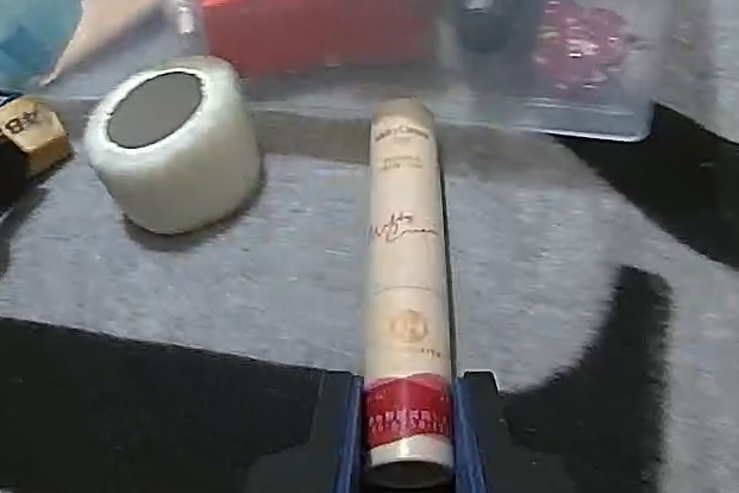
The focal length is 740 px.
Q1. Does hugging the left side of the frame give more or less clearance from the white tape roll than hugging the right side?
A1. less

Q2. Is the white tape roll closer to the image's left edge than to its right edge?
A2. yes

